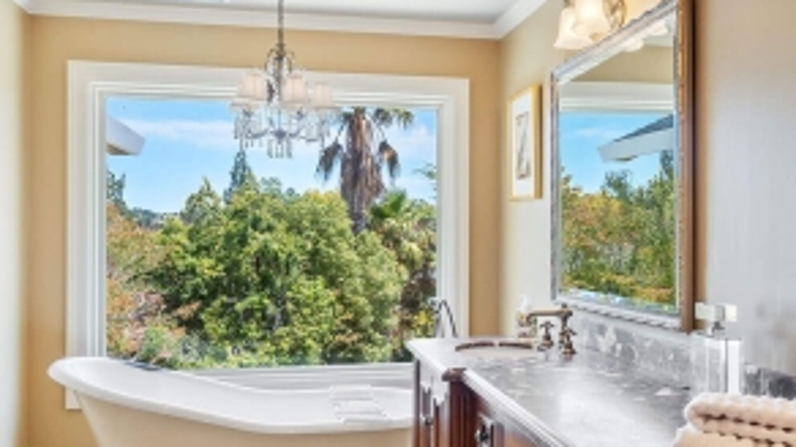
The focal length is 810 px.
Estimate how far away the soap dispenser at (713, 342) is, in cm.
216.4
